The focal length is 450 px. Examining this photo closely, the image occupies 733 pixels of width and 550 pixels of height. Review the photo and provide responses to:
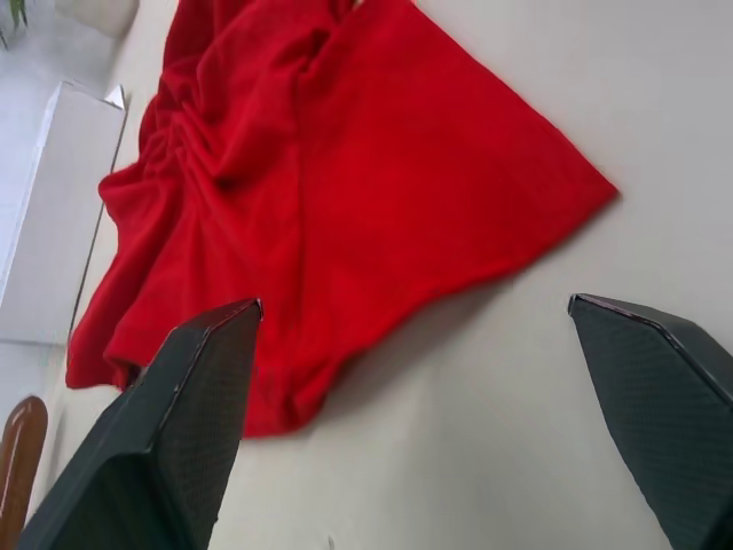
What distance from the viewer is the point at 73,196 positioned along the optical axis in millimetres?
441

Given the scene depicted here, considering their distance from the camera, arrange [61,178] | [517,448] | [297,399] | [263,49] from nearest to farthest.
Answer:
[517,448], [297,399], [263,49], [61,178]

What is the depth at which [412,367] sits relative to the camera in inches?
4.89

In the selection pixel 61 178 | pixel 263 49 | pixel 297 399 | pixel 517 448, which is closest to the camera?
pixel 517 448

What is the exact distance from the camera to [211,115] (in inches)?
9.95

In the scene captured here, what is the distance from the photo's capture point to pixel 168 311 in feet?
0.766

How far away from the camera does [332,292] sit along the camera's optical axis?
0.485ft

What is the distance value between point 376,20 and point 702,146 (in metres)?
0.127

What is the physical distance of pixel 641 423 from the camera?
74mm

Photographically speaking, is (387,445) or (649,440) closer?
(649,440)

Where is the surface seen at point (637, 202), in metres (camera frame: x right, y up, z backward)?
(0.056, 0.015, -0.093)

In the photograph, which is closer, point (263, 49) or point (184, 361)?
point (184, 361)

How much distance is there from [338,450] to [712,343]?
0.103 metres

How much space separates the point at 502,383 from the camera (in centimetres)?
10.4

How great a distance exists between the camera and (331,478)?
0.450 feet

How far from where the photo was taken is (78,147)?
1.441 ft

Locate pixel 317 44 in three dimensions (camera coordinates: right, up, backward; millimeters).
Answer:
(-21, 98, -190)

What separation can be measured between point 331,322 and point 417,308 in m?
0.033

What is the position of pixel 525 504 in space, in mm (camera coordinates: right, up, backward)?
(33, -48, -93)

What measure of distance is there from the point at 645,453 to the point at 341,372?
8.8 centimetres

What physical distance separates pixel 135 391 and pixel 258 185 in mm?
149

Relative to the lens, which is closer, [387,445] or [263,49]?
[387,445]

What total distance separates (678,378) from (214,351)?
70 millimetres
